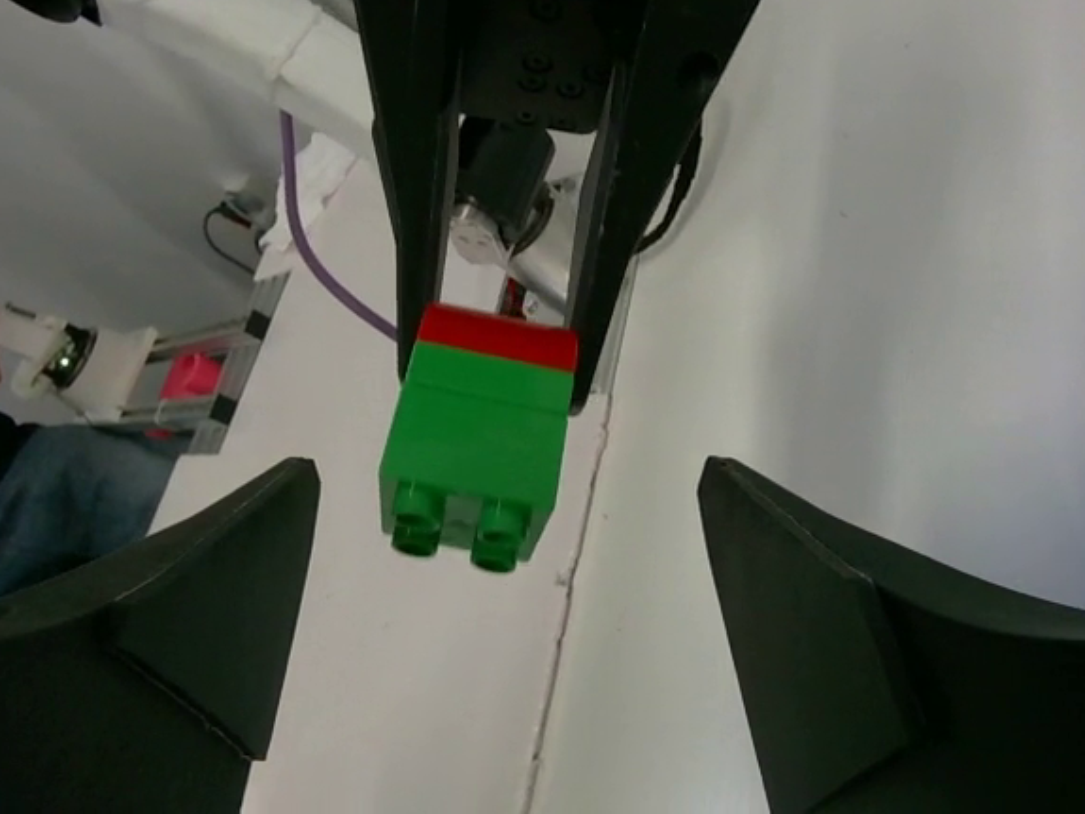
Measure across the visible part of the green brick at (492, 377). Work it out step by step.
Real size: about 3.1 cm
Endpoints: (410, 361), (571, 393)
Size in the image = sqrt((571 - 410)^2 + (393 - 361)^2) = 164 px
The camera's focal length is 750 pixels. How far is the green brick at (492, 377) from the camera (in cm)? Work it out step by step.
Depth = focal length * real size / size in the image = 750 * 3.1 / 164 = 14.2 cm
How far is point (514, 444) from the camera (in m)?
0.135
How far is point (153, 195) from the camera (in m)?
1.395
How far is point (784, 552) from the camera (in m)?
0.105
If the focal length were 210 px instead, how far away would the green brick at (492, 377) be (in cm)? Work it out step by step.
Depth = focal length * real size / size in the image = 210 * 3.1 / 164 = 4.0 cm
